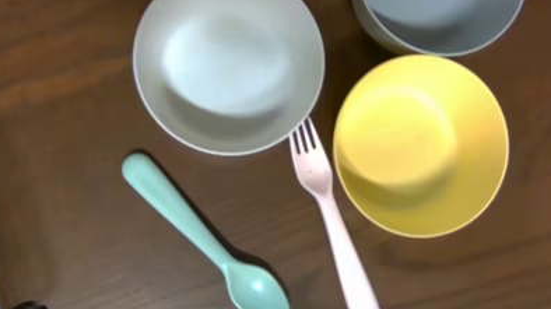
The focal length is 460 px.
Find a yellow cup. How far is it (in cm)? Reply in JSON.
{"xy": [421, 127], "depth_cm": 33.7}
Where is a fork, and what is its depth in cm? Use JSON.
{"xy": [306, 151], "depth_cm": 33.0}
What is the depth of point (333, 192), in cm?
33.5
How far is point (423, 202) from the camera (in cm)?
33.1
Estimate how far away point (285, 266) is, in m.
0.332
